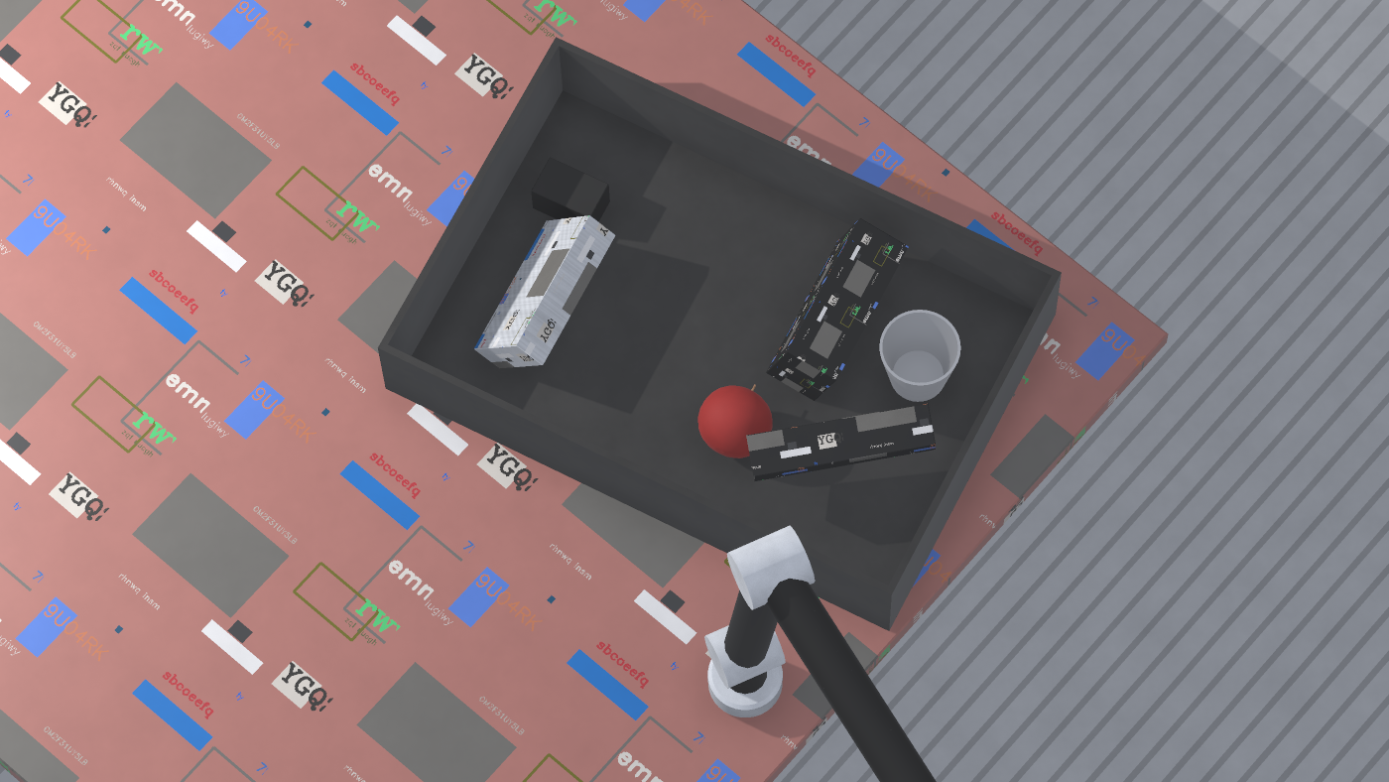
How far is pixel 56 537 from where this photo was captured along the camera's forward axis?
5494 millimetres

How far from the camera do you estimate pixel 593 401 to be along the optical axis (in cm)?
553.7

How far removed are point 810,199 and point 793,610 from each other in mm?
835

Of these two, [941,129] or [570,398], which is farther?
[941,129]

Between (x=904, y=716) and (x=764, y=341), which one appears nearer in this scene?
(x=764, y=341)

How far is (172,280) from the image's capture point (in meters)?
5.596

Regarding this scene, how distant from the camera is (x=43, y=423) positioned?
5540 mm

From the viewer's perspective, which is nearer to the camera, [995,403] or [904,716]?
[995,403]

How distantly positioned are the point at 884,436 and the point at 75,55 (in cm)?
100.9

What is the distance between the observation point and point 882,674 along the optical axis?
6.091 metres

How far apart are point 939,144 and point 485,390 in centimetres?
98.9

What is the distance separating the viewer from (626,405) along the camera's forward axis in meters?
5.535

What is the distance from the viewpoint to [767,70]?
5.674 meters

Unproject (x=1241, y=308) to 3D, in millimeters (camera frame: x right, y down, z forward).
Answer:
(657, -100, 6248)

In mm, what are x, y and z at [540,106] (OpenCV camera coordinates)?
(-166, -306, 5601)

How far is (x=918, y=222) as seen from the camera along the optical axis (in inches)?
216.77

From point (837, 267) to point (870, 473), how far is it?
223 mm
